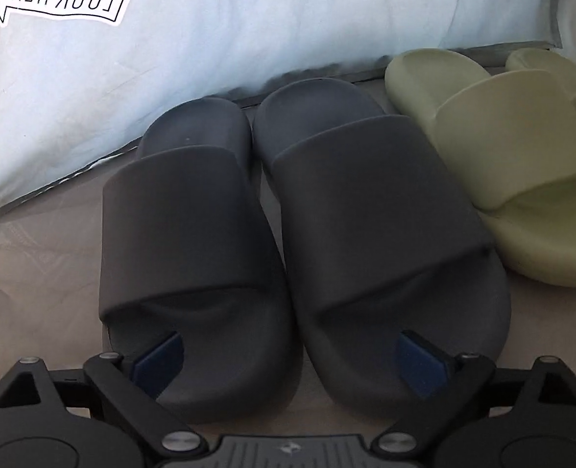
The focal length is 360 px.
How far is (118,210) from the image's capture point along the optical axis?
0.195 m

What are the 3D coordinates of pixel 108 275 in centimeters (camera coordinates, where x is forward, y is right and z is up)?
(18.5, -10.1, -2.2)

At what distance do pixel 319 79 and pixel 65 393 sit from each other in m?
0.301

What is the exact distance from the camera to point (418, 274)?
160 mm

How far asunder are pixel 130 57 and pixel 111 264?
6.52 inches

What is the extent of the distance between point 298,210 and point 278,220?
0.215 ft

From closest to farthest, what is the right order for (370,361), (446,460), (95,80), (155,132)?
(446,460)
(370,361)
(95,80)
(155,132)

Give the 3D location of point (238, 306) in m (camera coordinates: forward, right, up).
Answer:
(0.176, -0.025, -0.035)

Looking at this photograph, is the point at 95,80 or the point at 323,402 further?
the point at 95,80

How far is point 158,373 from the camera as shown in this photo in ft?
0.334

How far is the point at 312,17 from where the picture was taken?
0.256 meters

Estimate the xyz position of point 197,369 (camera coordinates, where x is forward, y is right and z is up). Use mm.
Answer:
(166, -45, -66)

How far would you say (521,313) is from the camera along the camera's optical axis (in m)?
0.183

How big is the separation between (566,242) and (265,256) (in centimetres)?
17.3

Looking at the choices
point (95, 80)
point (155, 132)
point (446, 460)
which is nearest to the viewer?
point (446, 460)

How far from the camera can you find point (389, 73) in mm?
305

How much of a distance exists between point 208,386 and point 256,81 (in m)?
0.246

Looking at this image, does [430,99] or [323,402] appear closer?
[323,402]

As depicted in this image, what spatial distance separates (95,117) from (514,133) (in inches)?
12.77

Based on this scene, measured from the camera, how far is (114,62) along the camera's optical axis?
24.0 cm

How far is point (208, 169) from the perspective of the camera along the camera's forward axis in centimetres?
19.6

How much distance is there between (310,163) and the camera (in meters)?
0.193

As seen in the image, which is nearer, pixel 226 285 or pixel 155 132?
pixel 226 285
